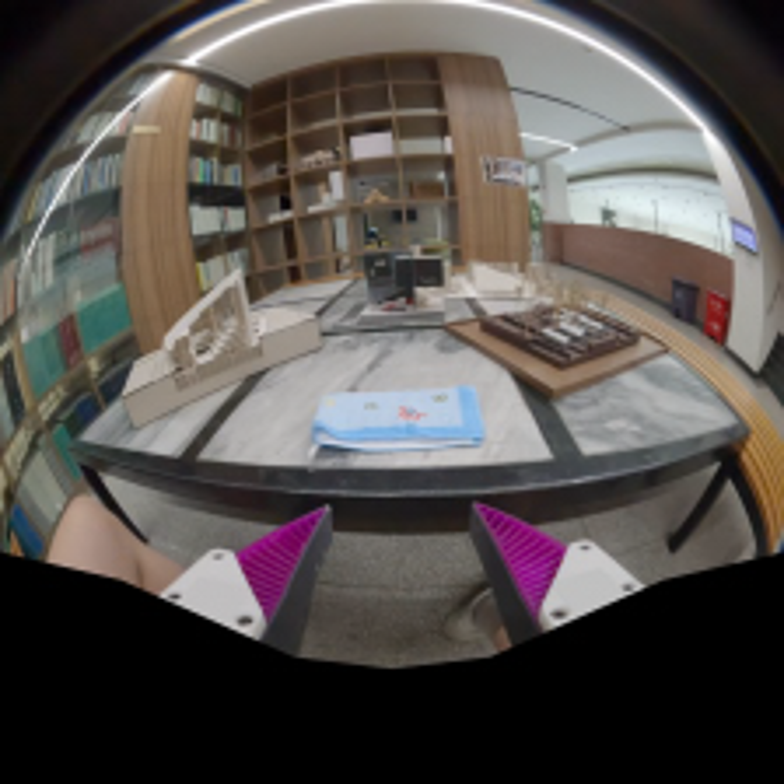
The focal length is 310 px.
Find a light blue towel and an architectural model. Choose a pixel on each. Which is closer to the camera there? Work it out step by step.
Light blue towel: pixel (400, 421), depth: about 44.7 cm
Architectural model: pixel (201, 341), depth: about 68.6 cm
Compare the depths: 44.7 < 68.6
Closer to the camera: light blue towel
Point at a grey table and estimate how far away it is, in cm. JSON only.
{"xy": [211, 439], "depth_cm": 46.7}
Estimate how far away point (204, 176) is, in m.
1.739
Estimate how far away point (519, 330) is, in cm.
70.2
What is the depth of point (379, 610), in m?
0.574
